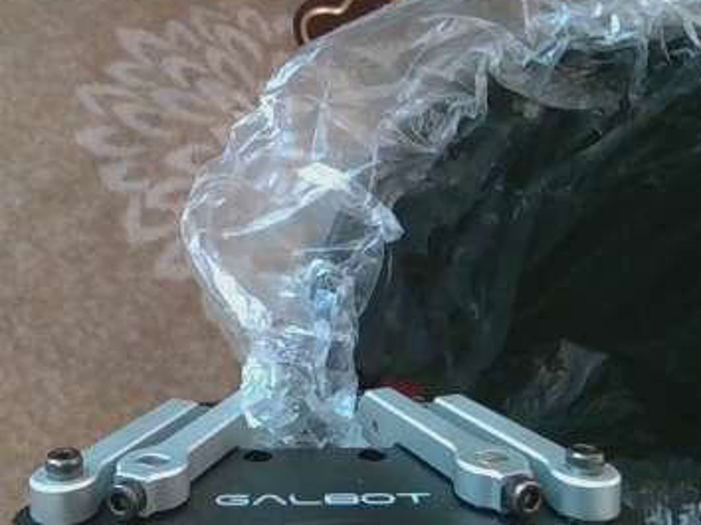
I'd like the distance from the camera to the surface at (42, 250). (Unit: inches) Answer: That's 21.0 inches.
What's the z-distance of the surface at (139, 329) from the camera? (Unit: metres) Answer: Close to 0.533 metres.
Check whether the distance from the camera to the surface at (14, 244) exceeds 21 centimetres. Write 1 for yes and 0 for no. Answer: 1
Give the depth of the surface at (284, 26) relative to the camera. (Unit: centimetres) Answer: That's 82.4 centimetres.
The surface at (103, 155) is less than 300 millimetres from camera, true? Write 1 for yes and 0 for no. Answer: 0
